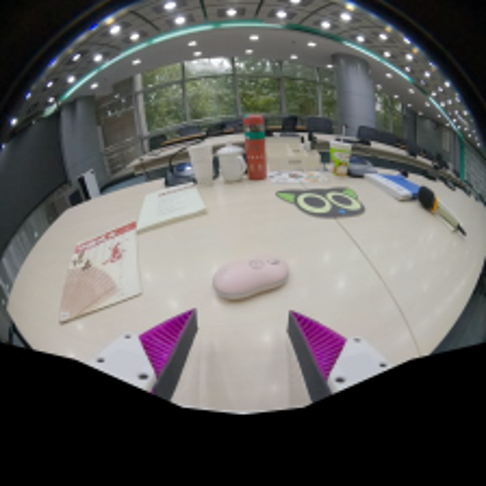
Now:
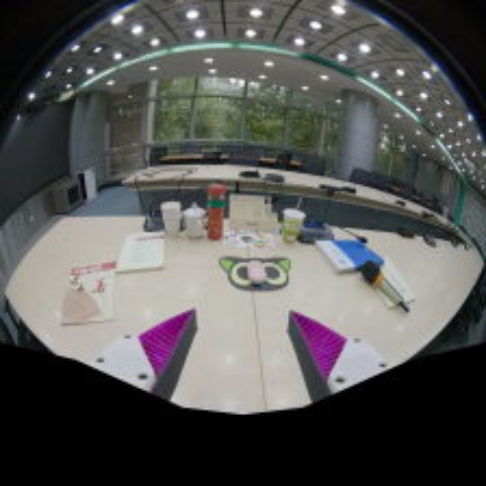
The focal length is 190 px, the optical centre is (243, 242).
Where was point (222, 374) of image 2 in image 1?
[358, 328]
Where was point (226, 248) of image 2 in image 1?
[277, 184]
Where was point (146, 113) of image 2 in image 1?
[137, 107]
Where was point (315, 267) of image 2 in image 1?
[378, 195]
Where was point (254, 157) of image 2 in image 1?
hidden
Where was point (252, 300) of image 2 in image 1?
[340, 226]
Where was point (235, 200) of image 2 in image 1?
[270, 142]
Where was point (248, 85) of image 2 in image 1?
[234, 64]
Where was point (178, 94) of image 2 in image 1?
[166, 82]
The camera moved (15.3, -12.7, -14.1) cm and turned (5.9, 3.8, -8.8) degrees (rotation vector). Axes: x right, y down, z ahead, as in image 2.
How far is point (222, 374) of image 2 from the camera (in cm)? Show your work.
In image 1: (358, 328)
Lens distortion: too large to triangulate
Depth ≈ 31.9 cm
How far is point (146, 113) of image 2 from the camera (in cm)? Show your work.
In image 1: (137, 107)
Lens distortion: too large to triangulate
Depth ≈ 376.1 cm
